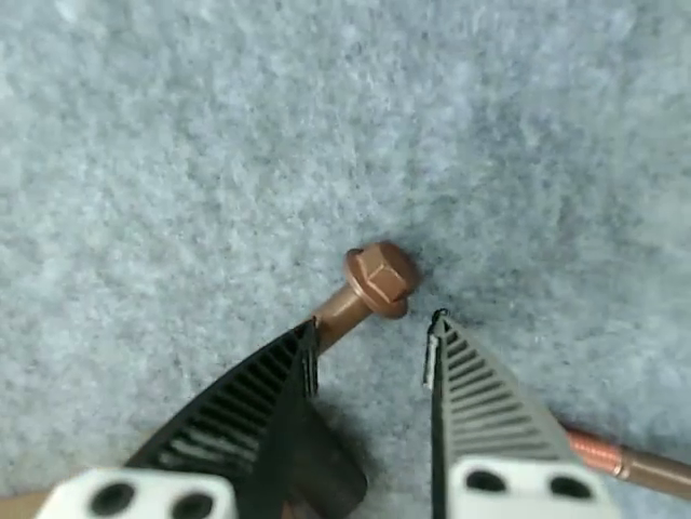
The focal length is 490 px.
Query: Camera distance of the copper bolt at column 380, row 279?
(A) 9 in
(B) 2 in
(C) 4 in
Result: (C) 4 in
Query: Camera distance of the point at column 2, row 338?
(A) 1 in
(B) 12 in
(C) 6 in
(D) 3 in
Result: (C) 6 in
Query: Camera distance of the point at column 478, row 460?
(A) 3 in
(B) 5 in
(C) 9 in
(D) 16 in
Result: (A) 3 in
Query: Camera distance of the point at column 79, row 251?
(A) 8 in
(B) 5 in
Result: (B) 5 in
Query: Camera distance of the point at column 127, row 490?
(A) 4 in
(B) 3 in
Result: (B) 3 in
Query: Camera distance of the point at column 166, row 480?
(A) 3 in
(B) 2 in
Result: (A) 3 in
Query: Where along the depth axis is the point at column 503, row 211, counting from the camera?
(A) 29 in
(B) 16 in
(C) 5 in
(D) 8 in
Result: (C) 5 in
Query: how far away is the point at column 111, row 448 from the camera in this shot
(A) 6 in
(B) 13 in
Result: (A) 6 in
